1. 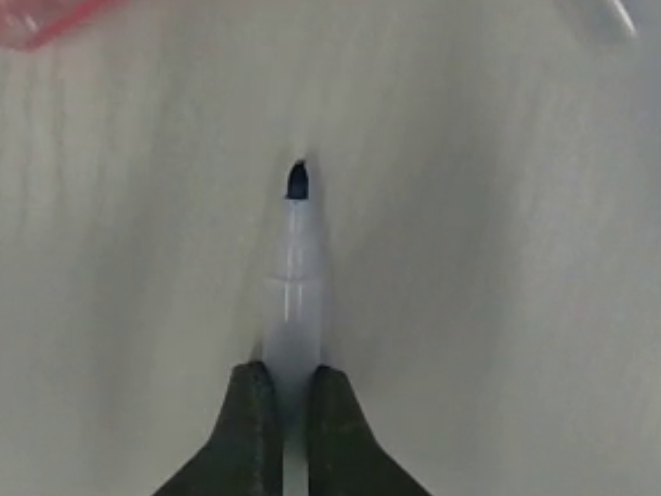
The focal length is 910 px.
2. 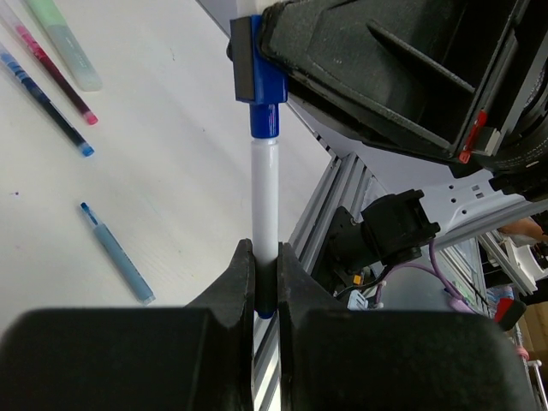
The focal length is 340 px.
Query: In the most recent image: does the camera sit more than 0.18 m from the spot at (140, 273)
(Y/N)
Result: Y
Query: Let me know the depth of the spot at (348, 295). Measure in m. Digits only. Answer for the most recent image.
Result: 0.49
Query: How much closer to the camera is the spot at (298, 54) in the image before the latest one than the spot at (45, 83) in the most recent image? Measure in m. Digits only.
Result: 0.19
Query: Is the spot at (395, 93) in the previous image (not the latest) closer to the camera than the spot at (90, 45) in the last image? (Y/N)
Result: Y
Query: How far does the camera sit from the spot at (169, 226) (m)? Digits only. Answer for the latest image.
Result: 0.34
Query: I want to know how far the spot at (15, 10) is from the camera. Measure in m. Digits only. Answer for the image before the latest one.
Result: 0.13
